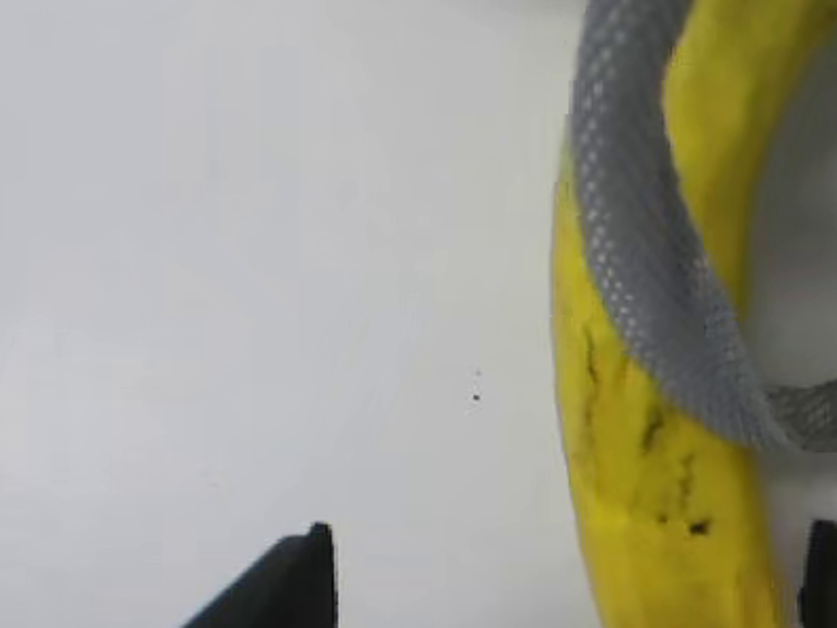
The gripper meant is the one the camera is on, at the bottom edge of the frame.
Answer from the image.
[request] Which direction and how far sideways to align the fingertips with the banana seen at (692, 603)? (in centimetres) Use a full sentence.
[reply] The left-right offset of the banana seen at (692, 603) with respect to the end effector is 2 cm to the right.
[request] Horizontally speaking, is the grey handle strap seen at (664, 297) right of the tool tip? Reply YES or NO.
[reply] YES
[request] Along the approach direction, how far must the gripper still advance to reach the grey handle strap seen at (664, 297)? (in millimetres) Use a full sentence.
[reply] Along the gripper's pointing direction, the grey handle strap seen at (664, 297) lies ahead of the fingertips by 27 mm.
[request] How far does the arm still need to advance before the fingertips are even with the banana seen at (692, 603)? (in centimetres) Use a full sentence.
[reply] Along the tool axis, the banana seen at (692, 603) sits beyond the tool tip by 3 cm.
